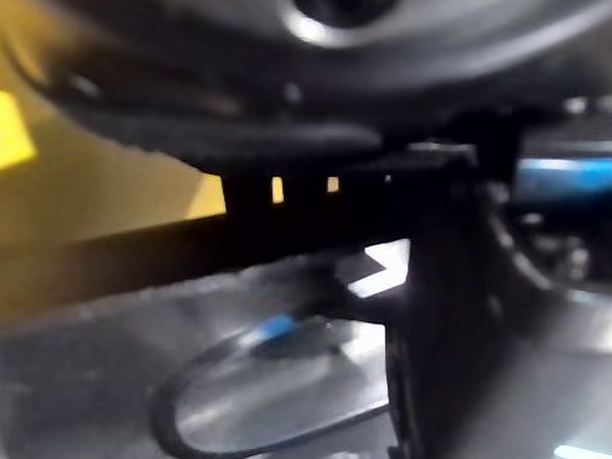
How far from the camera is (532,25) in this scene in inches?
1.68

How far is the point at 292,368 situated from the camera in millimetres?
116

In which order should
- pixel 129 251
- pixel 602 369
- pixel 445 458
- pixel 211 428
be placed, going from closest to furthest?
pixel 602 369 → pixel 445 458 → pixel 129 251 → pixel 211 428

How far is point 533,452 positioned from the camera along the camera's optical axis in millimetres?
60

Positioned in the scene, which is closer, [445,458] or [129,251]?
[445,458]

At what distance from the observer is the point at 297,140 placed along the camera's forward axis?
0.059 meters

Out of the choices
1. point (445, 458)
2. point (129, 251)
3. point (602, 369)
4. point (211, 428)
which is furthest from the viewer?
point (211, 428)

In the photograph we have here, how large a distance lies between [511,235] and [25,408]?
11.1 centimetres

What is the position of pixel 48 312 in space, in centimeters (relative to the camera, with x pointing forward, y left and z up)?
(8.0, 5.3, -1.8)

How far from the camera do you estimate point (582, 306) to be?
42 mm

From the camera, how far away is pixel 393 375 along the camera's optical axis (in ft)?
0.272

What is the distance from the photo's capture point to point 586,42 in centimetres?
4.3

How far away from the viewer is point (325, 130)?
56 mm

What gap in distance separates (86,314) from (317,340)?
0.205 feet

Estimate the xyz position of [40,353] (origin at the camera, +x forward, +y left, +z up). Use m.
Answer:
(0.086, 0.060, -0.028)

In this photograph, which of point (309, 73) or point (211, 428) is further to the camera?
point (211, 428)

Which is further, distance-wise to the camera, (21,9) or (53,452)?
(53,452)

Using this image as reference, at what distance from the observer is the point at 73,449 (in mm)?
100

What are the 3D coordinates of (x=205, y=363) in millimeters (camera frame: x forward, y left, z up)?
(104, 28, -38)

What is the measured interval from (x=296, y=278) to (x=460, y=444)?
0.164 ft

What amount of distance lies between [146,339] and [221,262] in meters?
0.029

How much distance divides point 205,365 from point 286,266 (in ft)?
0.133

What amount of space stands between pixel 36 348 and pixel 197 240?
0.042 metres
